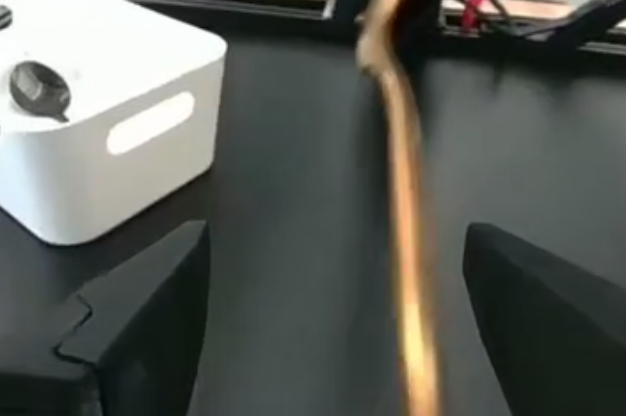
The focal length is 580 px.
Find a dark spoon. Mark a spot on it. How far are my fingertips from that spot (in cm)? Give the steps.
Where the fingertips would meet: at (341, 246), depth ≈ 11.0 cm
Dark spoon: at (40, 89), depth ≈ 40.6 cm
Forward = object depth - fingertip depth = 40.6 - 11.0 = 29.6 cm
Right of the fingertips ≈ -18.5 cm
Down from the fingertips ≈ -5.9 cm
Distance = sqrt(forward^2 + right^2 + down^2) = sqrt(29.6^2 + (-18.5)^2 + (-5.9)^2) = 35.4 cm
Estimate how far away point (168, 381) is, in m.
0.079
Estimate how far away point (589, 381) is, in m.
0.069
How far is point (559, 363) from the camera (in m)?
0.075
